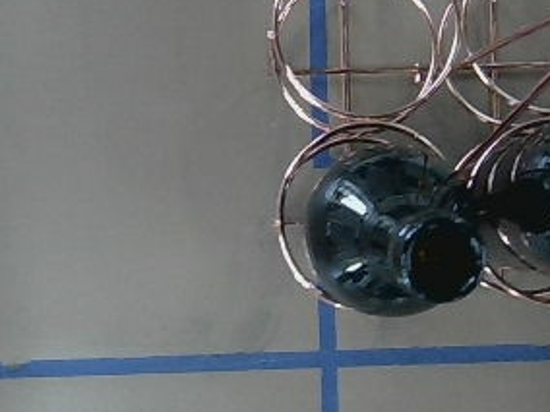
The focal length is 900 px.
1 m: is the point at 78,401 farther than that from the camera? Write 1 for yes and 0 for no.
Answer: 0
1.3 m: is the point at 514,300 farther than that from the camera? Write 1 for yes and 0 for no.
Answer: 0
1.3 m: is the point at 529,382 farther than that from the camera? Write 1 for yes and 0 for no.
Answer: 0
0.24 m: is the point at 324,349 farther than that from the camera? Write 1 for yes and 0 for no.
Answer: 1
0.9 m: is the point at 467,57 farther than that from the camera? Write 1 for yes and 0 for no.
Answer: 0
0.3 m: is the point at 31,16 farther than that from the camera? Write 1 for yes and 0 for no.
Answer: 1
